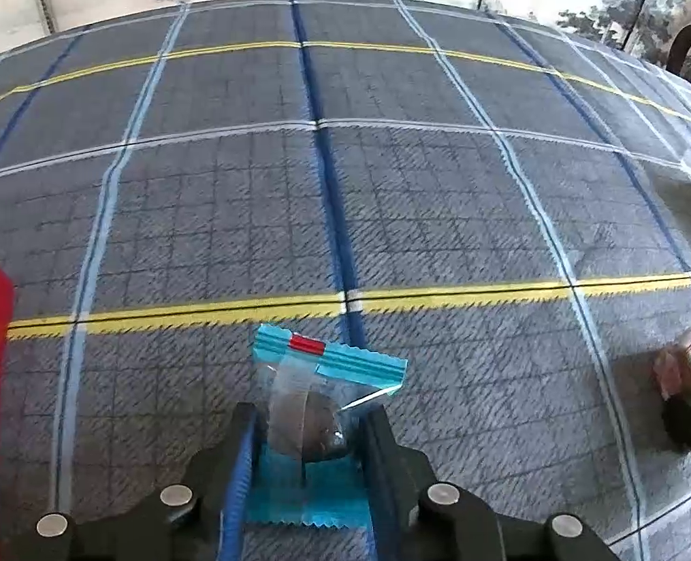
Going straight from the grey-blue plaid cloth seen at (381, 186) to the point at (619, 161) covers 18.7 centimetres.
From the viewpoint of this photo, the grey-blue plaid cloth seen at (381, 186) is 18.6 centimetres away.
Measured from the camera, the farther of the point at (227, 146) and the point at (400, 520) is the point at (227, 146).
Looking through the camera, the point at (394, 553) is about 6.4 centimetres away.
